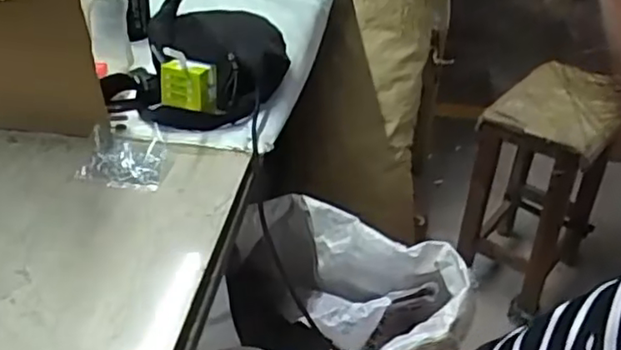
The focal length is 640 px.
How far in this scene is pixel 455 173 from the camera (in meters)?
2.28

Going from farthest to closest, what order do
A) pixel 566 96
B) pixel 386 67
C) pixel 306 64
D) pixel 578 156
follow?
pixel 386 67 → pixel 566 96 → pixel 578 156 → pixel 306 64

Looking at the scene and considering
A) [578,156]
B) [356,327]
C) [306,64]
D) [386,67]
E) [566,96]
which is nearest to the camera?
[356,327]

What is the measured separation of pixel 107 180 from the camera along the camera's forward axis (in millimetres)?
656

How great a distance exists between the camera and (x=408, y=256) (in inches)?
28.47

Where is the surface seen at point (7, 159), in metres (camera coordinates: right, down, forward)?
(-0.332, -0.017, 0.693)

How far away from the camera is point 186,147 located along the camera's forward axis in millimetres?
723

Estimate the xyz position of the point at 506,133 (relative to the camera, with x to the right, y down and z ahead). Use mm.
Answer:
(419, -88, 1365)

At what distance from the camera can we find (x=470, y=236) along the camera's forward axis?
1.54 meters

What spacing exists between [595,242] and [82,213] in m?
1.51

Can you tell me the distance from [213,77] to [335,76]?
101.7 cm

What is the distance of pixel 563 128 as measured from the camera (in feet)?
4.29

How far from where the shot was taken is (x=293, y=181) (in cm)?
161.6

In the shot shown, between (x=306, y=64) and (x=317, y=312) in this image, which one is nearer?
(x=317, y=312)

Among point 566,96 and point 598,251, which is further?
point 598,251

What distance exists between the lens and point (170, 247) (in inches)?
22.62

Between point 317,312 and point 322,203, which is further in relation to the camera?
point 322,203

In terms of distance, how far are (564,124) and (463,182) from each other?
38.05 inches

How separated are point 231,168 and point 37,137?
0.23 meters

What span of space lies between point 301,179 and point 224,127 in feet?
2.90

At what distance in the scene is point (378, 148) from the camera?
1739 mm

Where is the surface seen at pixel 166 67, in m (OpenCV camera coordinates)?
(-0.165, -0.123, 0.727)

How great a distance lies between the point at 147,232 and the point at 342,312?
23.6cm
